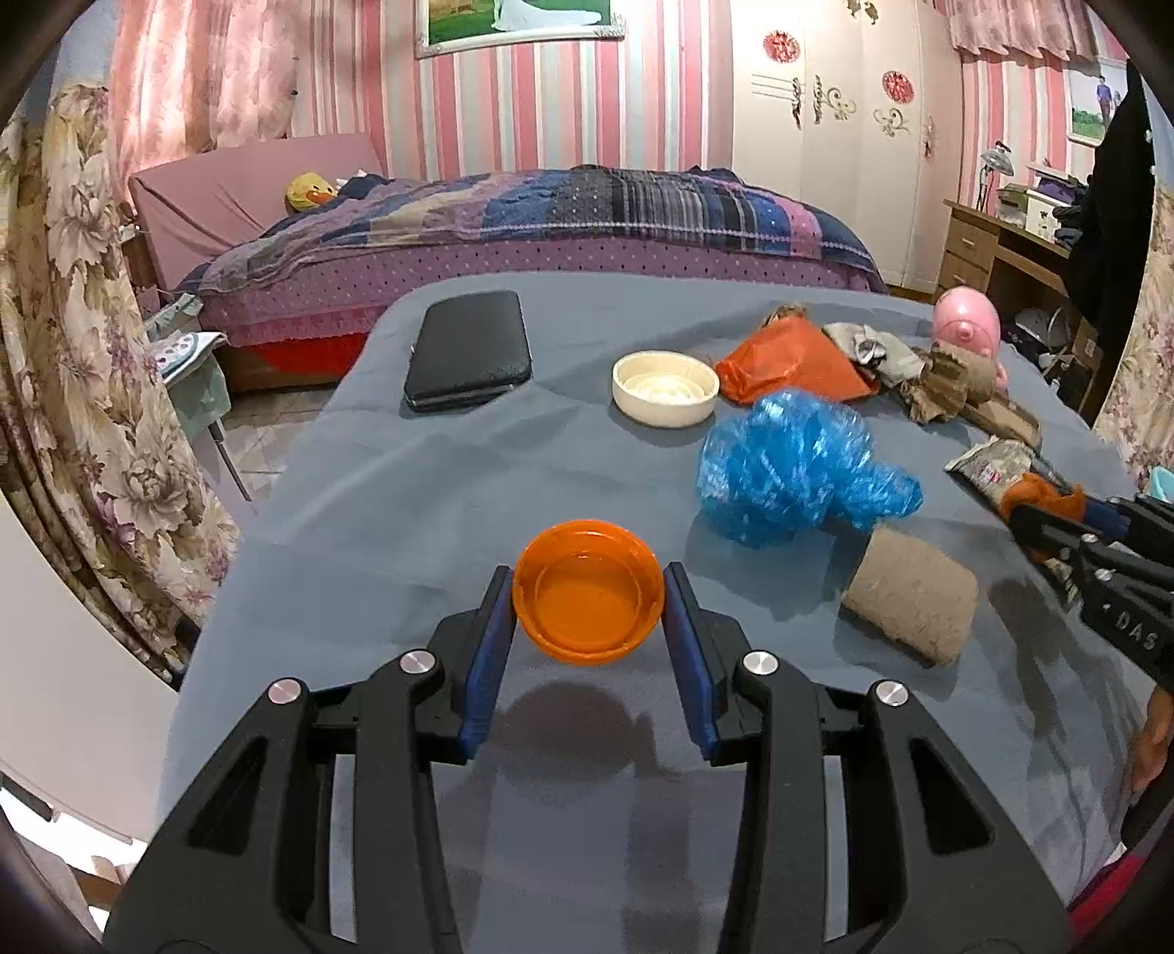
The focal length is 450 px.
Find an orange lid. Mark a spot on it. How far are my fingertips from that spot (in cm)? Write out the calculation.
Where the fingertips would meet: pixel (585, 585), depth ≈ 13.1 cm
Orange lid: pixel (588, 584), depth ≈ 11.8 cm
Forward = object depth - fingertip depth = 11.8 - 13.1 = -1.3 cm
Right of the fingertips ≈ 0.1 cm
Down from the fingertips ≈ -0.3 cm
Straight-line distance = sqrt(forward^2 + right^2 + down^2) = sqrt((-1.3)^2 + 0.1^2 + (-0.3)^2) = 1.3 cm
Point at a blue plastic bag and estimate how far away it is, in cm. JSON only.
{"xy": [789, 465], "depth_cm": 15.7}
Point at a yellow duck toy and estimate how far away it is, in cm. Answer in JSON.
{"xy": [307, 190], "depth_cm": 154.5}
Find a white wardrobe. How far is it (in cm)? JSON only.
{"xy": [874, 170], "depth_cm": 175.3}
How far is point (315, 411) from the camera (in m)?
1.224
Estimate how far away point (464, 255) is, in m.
0.993
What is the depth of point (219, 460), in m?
0.686
